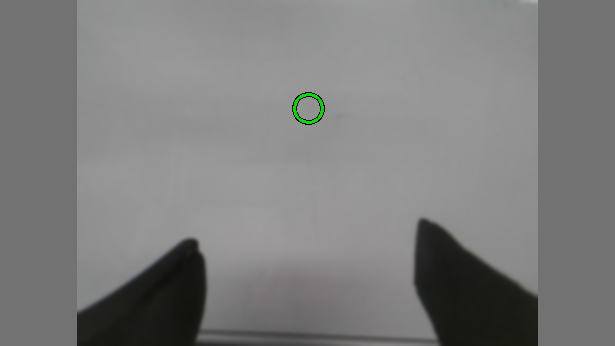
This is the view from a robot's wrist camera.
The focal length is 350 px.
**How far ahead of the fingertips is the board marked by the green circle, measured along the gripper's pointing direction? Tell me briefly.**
7.2 in forward.

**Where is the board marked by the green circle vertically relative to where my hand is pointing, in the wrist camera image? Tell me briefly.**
Roughly 0.5 in up.

